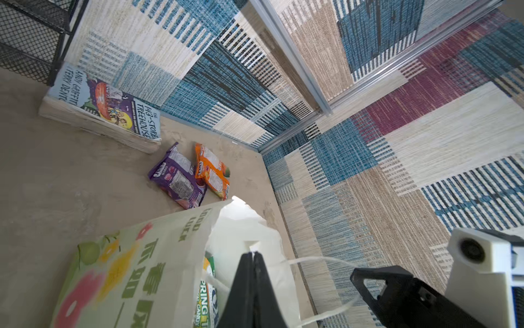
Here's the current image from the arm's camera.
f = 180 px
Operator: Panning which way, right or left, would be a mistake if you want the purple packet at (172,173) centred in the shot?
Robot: right
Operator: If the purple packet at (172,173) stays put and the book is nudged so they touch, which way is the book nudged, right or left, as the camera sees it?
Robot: right
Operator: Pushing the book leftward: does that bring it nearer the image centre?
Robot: no
